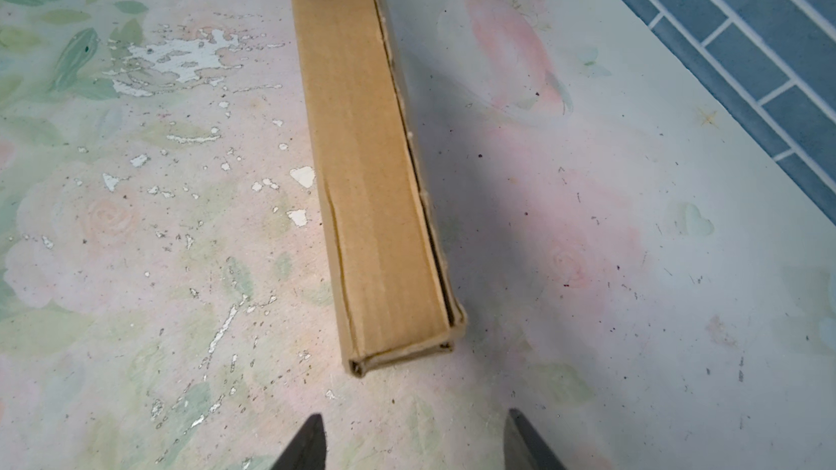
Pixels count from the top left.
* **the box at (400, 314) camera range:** 13 centimeters.
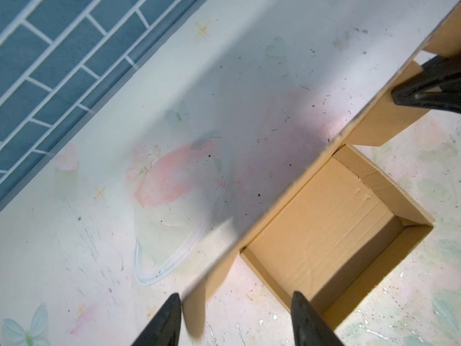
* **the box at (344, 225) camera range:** 29 centimeters.
